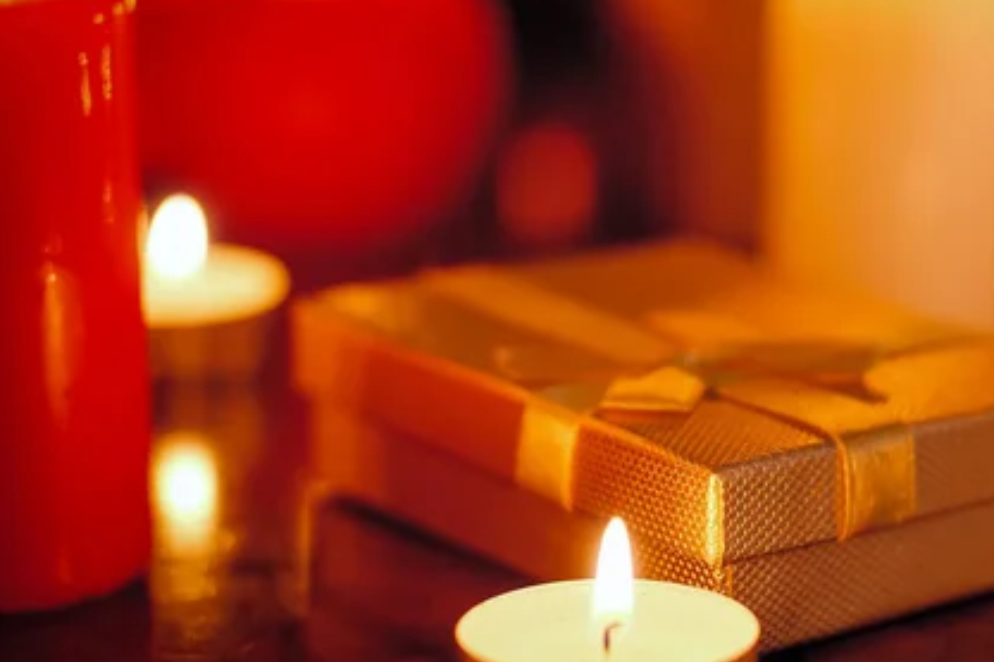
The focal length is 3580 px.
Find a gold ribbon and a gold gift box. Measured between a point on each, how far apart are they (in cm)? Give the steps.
Gold ribbon: pixel (680, 379), depth: about 51.9 cm
Gold gift box: pixel (716, 434), depth: about 50.2 cm
Offset across the image: about 0.9 cm
Depth offset = 51.9 - 50.2 = 1.7 cm
Distance = sqrt(offset across the image^2 + depth offset^2) = sqrt(0.9^2 + 1.7^2) = 1.9 cm
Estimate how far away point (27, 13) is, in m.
0.498
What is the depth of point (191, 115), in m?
0.670
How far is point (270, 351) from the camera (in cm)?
64.5
